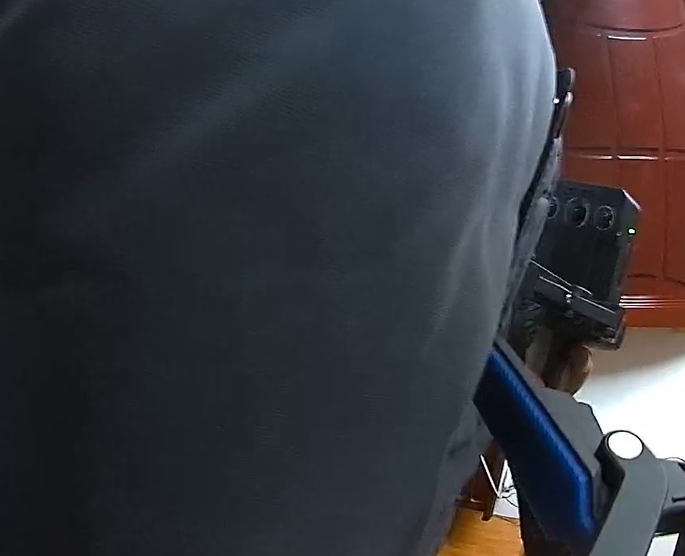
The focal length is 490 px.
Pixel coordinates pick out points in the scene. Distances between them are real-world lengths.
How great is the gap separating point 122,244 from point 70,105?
0.052 ft

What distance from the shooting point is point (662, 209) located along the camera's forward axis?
1159 mm

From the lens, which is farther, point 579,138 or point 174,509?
point 579,138

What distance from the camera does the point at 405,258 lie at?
6.5 cm

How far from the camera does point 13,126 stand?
42mm

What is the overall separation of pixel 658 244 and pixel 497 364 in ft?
4.507

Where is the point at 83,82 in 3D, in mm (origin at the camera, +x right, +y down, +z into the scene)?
(-26, -20, 42)

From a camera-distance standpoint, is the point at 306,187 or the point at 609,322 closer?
the point at 306,187

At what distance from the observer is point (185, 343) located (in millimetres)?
52

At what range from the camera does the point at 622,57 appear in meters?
1.126

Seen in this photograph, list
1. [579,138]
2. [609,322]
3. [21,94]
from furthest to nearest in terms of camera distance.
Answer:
[579,138] > [609,322] > [21,94]

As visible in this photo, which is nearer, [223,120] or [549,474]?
[223,120]

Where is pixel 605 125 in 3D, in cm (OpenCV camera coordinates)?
(74.0, -38.6, 117.7)

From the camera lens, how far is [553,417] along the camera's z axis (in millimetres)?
88

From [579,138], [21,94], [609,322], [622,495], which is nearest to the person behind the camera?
[21,94]

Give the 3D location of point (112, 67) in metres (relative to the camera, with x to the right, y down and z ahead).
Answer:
(-0.023, -0.021, 0.043)

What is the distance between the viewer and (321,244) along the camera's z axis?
2.24 inches

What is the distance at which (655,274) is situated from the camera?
119.3cm

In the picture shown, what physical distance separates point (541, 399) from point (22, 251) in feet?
0.309

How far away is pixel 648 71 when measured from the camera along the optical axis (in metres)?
1.109

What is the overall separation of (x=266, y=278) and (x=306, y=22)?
30 millimetres

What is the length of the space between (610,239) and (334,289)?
323mm

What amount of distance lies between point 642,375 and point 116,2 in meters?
1.615
